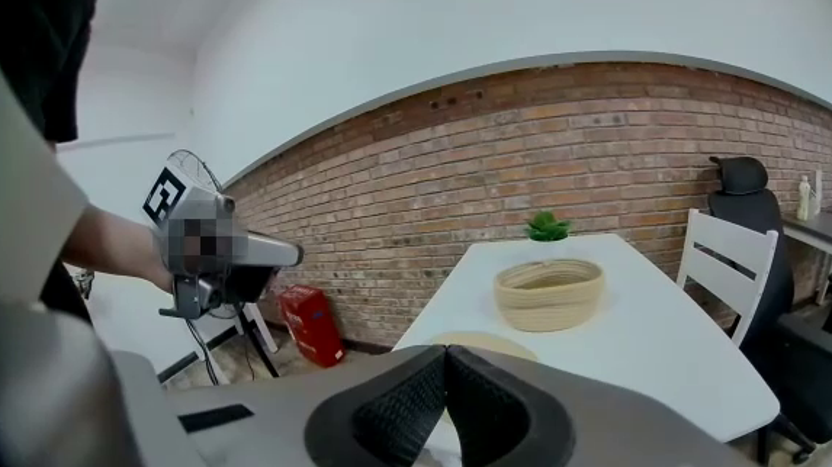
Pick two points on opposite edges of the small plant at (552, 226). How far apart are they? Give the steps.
Physical size ≈ 10.9 cm
Opposite edges: (527, 226), (568, 226)
Apparent size = 568 - 527 = 41 px
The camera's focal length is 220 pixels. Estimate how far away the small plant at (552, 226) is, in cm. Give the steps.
Distance from the camera = focal length · physical size / apparent size = 220 · 10.9 / 41 = 58.5 cm
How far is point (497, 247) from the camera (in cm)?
88.6
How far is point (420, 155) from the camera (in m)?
0.96
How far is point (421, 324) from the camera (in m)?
0.47
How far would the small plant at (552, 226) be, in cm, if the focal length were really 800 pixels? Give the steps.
Distance from the camera = focal length · physical size / apparent size = 800 · 10.9 / 41 = 212.7 cm
